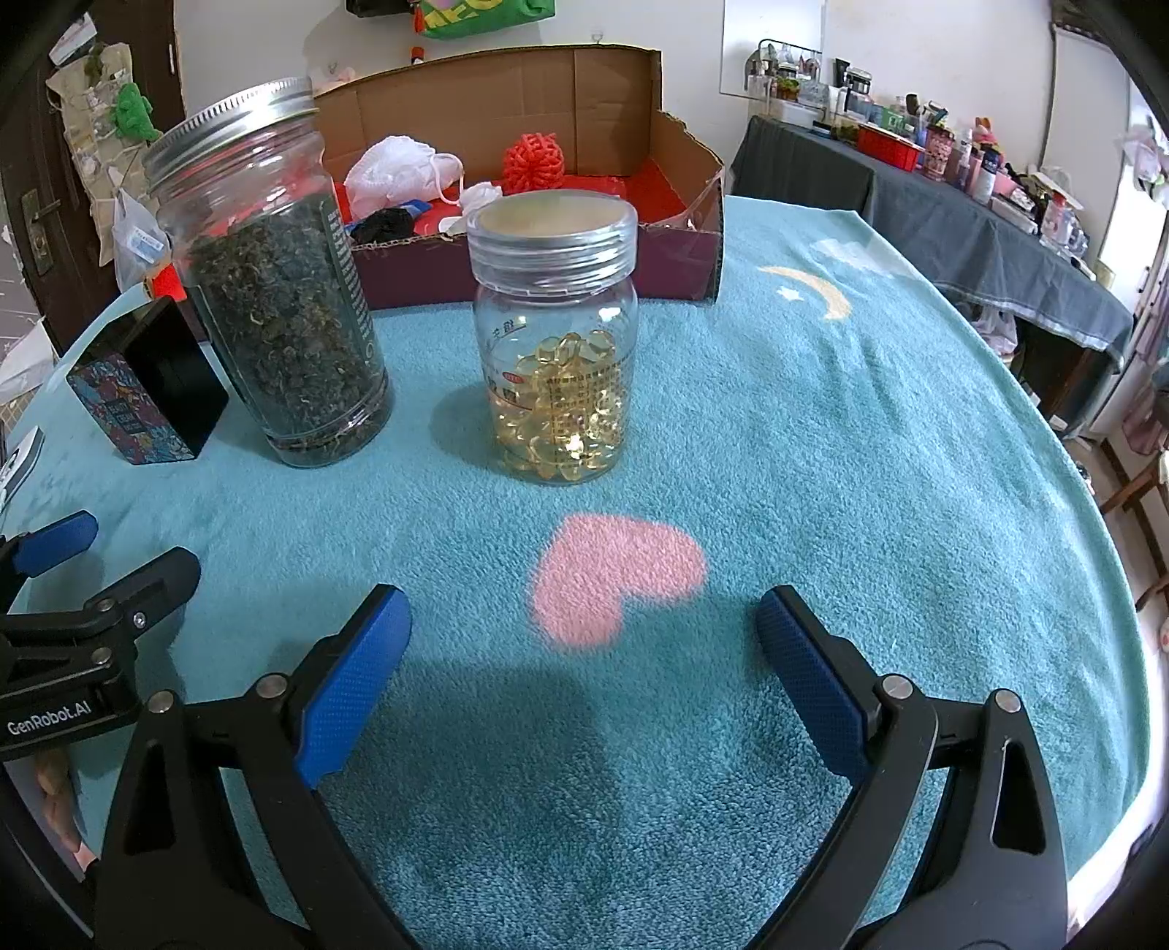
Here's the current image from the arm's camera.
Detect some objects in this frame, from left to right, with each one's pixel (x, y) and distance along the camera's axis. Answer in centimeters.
- glass jar with dried tea: [249, 212]; 8.0 cm
- white plastic bag: [395, 170]; 27.9 cm
- red mesh ball: [535, 161]; 28.6 cm
- glass jar with dried tea: [555, 305]; 9.5 cm
- open cardboard box: [602, 104]; 31.3 cm
- red plastic basket: [893, 150]; 61.2 cm

